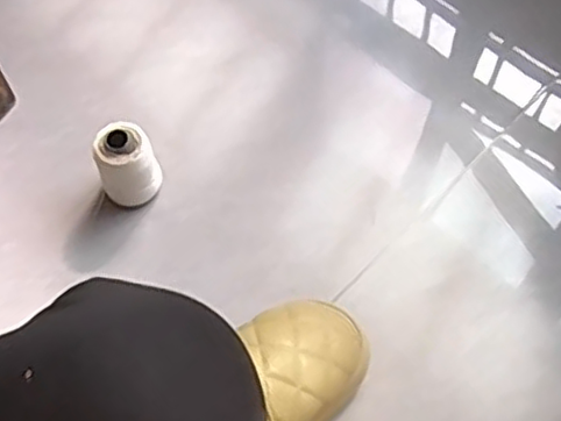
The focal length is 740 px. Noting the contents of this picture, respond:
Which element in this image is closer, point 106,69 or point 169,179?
point 169,179

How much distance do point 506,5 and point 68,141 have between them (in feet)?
2.625

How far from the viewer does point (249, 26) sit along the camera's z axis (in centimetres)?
96.9

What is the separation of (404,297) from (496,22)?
2.248ft

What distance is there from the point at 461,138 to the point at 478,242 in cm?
14.4

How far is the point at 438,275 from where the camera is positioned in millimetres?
800

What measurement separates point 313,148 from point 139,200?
214 mm

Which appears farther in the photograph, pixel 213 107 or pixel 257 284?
pixel 213 107

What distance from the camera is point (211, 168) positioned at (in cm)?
87.4

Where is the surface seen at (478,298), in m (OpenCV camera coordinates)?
(0.207, 0.091, 0.794)

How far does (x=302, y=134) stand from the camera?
88.9 centimetres

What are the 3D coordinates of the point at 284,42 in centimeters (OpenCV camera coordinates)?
(0.5, -21.9, 95.6)

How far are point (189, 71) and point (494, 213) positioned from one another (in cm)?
41.3

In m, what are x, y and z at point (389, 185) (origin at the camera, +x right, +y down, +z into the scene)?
(0.122, -0.029, 0.842)

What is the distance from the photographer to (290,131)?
891mm

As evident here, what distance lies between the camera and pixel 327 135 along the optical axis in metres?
0.888

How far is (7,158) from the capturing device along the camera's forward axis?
87.8 cm

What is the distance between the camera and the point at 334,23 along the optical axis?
1.006 meters

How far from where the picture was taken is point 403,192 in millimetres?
836

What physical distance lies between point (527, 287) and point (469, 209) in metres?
0.102

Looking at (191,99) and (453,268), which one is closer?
(453,268)
